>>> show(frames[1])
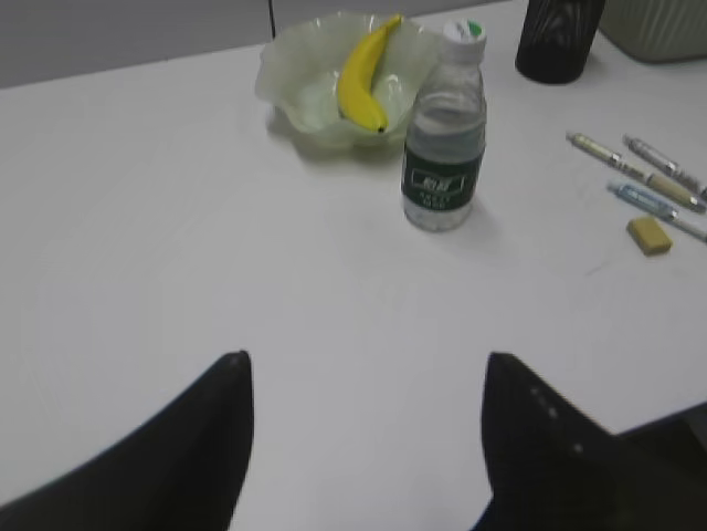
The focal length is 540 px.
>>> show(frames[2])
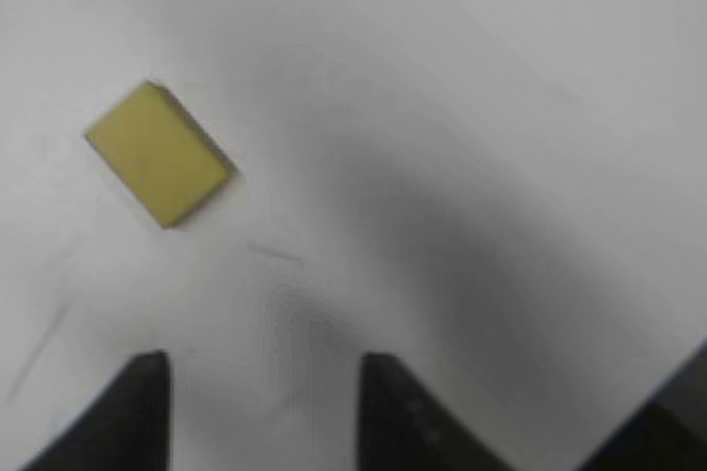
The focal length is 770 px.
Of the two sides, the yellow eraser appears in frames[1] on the right.
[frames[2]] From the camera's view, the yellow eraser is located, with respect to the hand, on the left.
